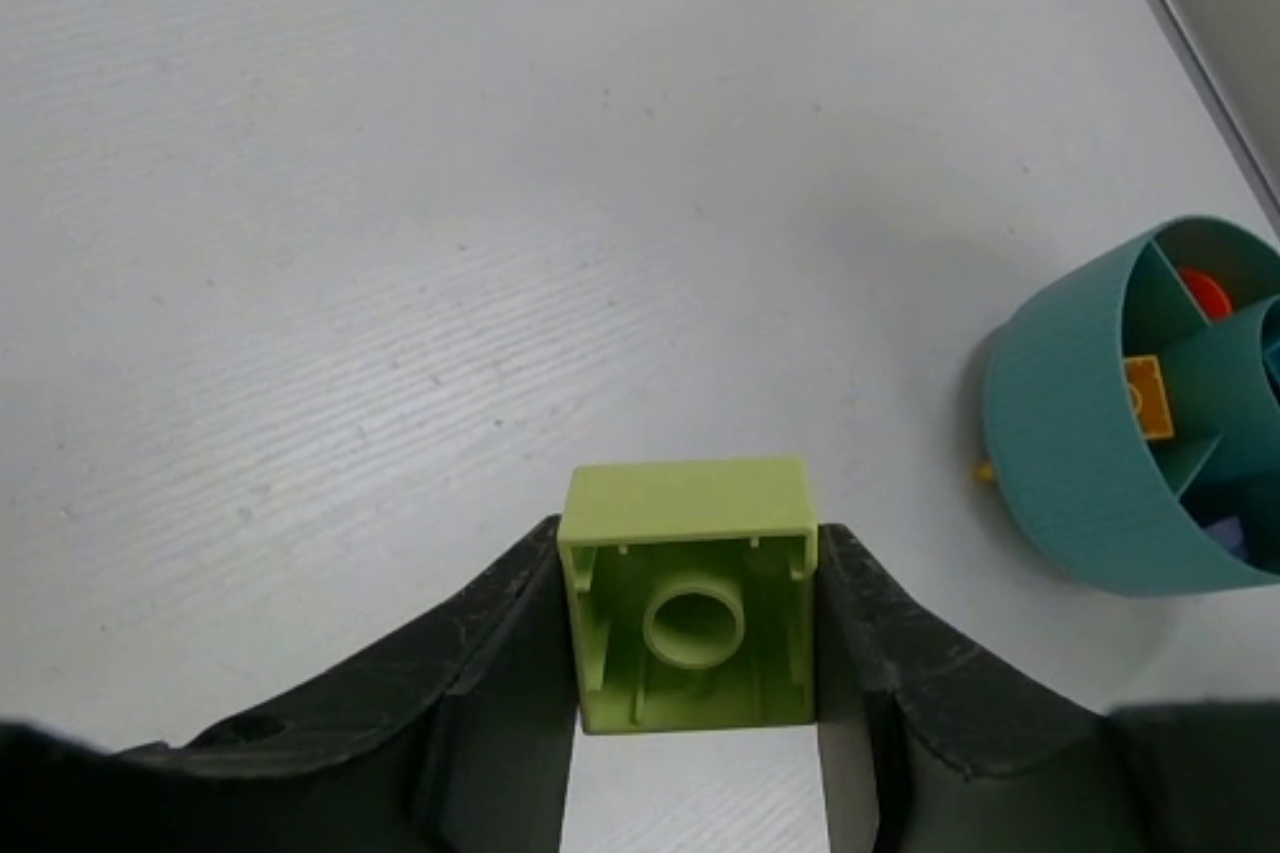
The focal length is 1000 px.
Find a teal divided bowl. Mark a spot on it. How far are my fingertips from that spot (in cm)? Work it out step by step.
Where the fingertips would meet: pixel (693, 542), depth: about 14.9 cm
Teal divided bowl: pixel (1125, 509), depth: about 36.8 cm
Forward = object depth - fingertip depth = 36.8 - 14.9 = 21.9 cm
Right of the fingertips: about 15.1 cm
Down from the fingertips: about 1.2 cm
Total distance = sqrt(forward^2 + right^2 + down^2) = sqrt(21.9^2 + 15.1^2 + 1.2^2) = 26.6 cm
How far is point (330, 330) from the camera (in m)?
0.321
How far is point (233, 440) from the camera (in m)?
0.299
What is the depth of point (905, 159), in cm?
46.5
